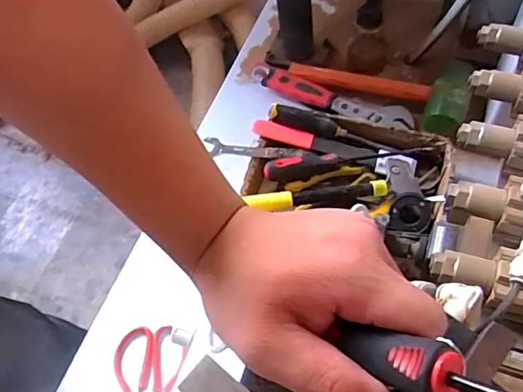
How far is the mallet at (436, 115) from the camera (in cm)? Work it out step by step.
Edges: (287, 70), (473, 68)
Physical size ≈ 31.8 cm
Size in the image = √((473 - 287)² + (70 - 68)²) = 186 px
Focal length ≈ 490 px
Distance from the camera = focal length · physical size / size in the image = 490 · 31.8 / 186 = 83.8 cm
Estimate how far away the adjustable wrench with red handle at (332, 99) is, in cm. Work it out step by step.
Edges: (254, 75), (414, 124)
Physical size ≈ 28.8 cm
Size in the image = √((414 - 254)² + (124 - 75)²) = 167 px
Distance from the camera = focal length · physical size / size in the image = 490 · 28.8 / 167 = 84.5 cm
